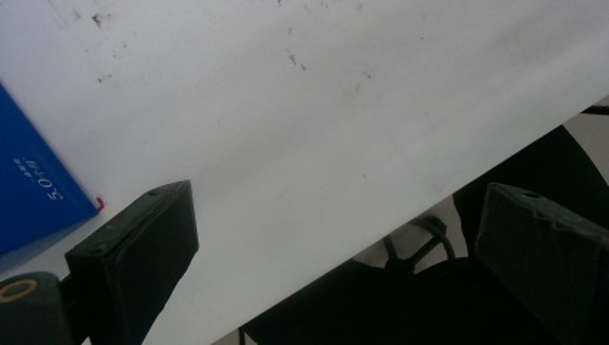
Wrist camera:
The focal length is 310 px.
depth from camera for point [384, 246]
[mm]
I'd estimate 855 millimetres.
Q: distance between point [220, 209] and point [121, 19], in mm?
Best guess: 157 millimetres.
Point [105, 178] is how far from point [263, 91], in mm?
Roughly 138 millimetres.
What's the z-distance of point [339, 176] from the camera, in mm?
Looks like 254 millimetres.
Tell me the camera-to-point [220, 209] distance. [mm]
Maybe 247 millimetres.
